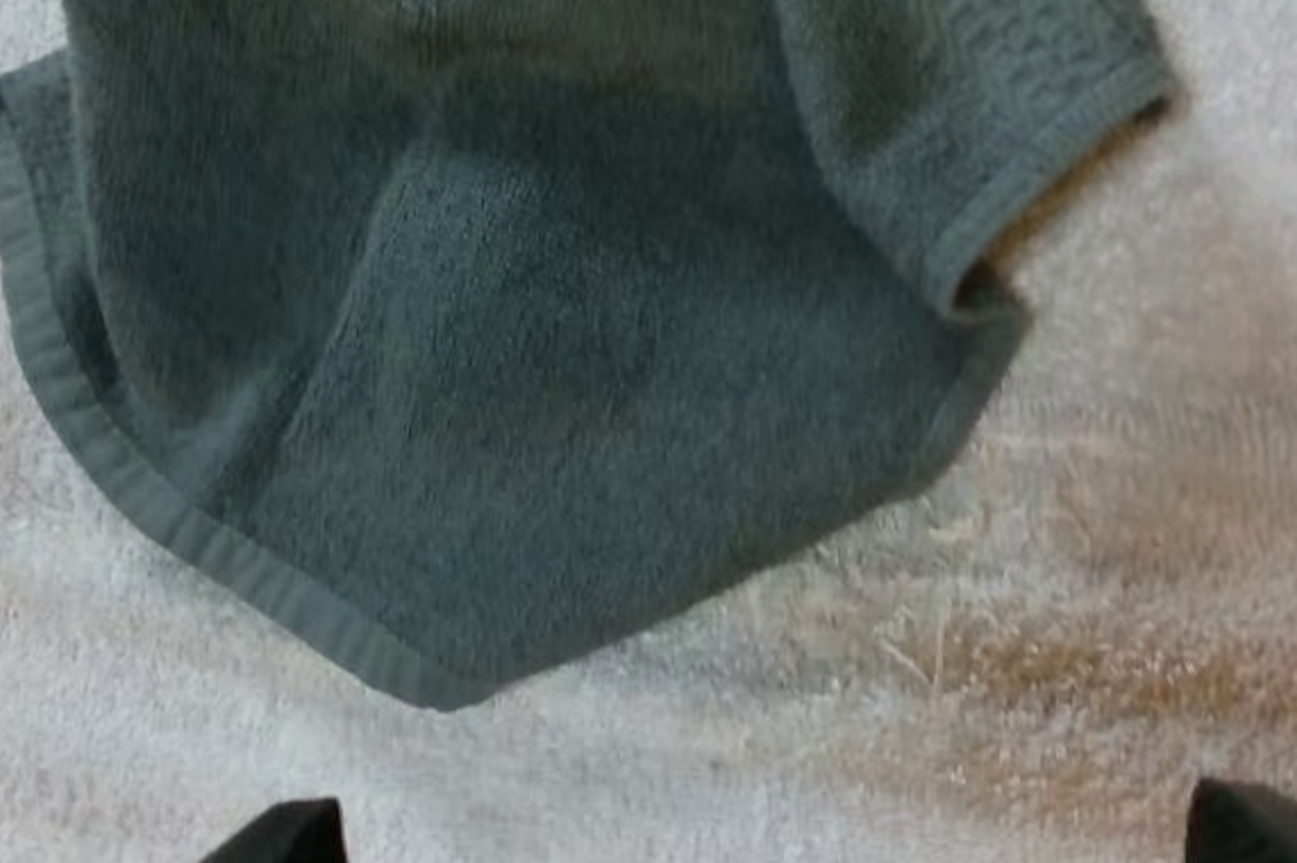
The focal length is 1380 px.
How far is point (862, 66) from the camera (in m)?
0.31
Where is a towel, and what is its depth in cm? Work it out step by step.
Position in the image: (482, 307)
Edge pixels: (14, 337), (1021, 337)
Apparent size = 1021 - 14 = 1007 px
True size ≈ 26.4 cm
Distance from the camera = focal length × true size / apparent size = 1380 × 26.4 / 1007 = 36.2 cm
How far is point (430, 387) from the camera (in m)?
0.34
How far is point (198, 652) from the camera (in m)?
0.36
